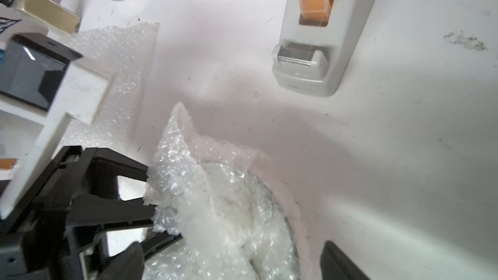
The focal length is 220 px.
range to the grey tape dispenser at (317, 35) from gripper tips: 14.9 cm
